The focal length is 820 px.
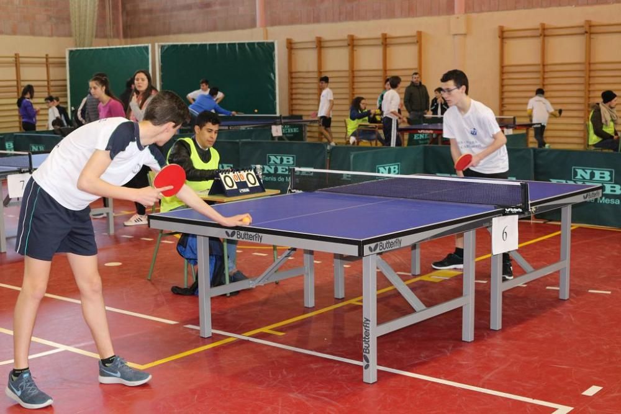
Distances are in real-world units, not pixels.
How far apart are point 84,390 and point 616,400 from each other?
2.63m

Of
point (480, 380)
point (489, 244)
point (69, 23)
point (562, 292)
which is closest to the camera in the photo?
point (480, 380)

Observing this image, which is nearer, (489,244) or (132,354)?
(132,354)

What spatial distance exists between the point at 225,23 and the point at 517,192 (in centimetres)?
1500

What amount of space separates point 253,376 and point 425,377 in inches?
35.4

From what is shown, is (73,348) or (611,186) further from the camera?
(611,186)

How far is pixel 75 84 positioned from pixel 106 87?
426 inches

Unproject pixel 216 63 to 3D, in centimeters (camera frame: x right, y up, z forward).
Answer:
(-200, 305, 1756)

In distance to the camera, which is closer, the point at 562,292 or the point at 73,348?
the point at 73,348

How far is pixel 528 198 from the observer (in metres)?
4.95

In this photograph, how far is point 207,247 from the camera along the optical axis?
4918 mm

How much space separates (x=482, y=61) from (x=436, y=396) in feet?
40.8

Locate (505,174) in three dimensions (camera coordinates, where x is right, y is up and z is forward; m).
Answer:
(1.53, 0.26, 6.45)

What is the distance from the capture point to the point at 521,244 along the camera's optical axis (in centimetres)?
785

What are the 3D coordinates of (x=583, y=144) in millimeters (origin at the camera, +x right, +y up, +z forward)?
(4880, 1121, 14750)

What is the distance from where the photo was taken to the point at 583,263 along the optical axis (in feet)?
23.0

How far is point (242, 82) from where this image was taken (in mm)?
17531

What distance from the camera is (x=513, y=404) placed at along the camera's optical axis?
12.8 feet

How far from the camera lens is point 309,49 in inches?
719

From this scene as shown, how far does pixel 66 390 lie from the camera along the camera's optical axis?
4.21m

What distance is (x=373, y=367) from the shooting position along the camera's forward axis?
4215 millimetres

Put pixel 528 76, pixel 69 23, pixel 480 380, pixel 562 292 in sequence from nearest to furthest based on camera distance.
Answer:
1. pixel 480 380
2. pixel 562 292
3. pixel 528 76
4. pixel 69 23

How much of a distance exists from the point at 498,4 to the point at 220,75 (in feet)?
19.6
